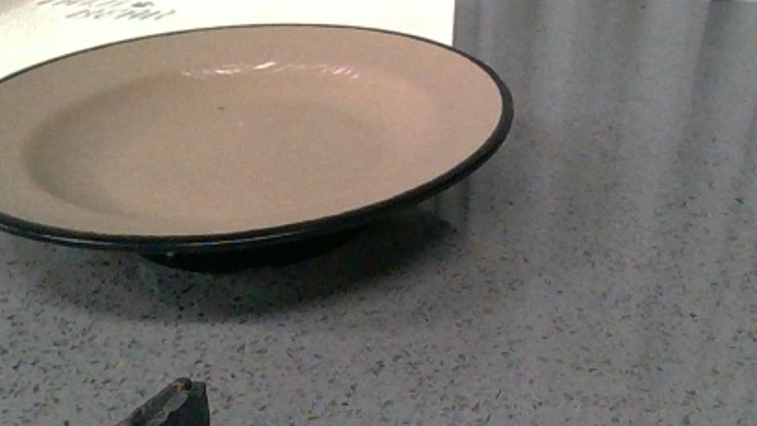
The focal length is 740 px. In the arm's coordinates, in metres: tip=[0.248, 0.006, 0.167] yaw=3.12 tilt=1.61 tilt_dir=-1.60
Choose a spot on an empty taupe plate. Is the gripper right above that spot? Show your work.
Empty taupe plate: at (219, 137)
Where the gripper would land: below the image
Gap right in the image ≈ -0.109 m
Gap up in the image ≈ 0.249 m
Image right, in the arm's axes = (cos(yaw), sin(yaw)) = (cos(3.12), sin(3.12)) = (-1.000, 0.022)
Image up, in the arm's axes = (-sin(yaw), cos(yaw)) = (-0.022, -1.000)
Move = gap right × image right + gap up × image up = -0.109 × (-1.000, 0.022) + 0.249 × (-0.022, -1.000) = (0.104, -0.251) m
Goal = tip + move = (0.248, 0.006) + (0.104, -0.251) = (0.352, -0.245) m
Distance to move = √(0.104² + (-0.251)²) = 0.272 m
Lined up (within 0.02 m)? 0.272 ≥ 0.02, so no
